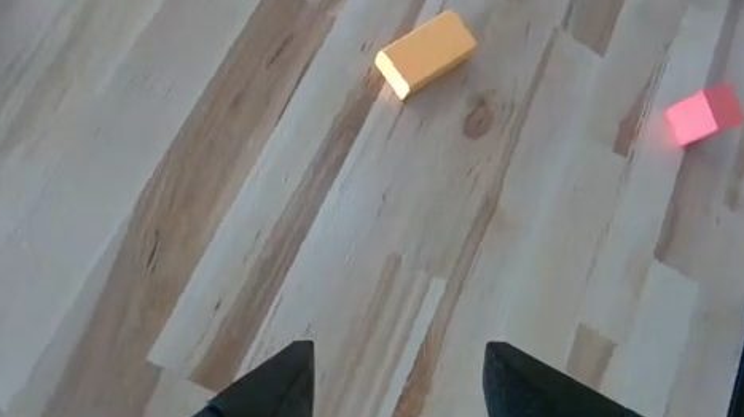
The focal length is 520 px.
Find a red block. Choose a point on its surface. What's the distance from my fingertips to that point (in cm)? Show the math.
Where the fingertips would meet: pixel (408, 368), depth ≈ 11.0 cm
Red block: pixel (701, 115), depth ≈ 35.4 cm
Forward = object depth - fingertip depth = 35.4 - 11.0 = 24.4 cm
Right of the fingertips ≈ 22.6 cm
Down from the fingertips ≈ -13.2 cm
Total distance = sqrt(forward^2 + right^2 + down^2) = sqrt(24.4^2 + 22.6^2 + (-13.2)^2) = 35.8 cm
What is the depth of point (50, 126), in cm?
26.0
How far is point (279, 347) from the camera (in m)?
0.276
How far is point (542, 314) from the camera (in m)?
0.323
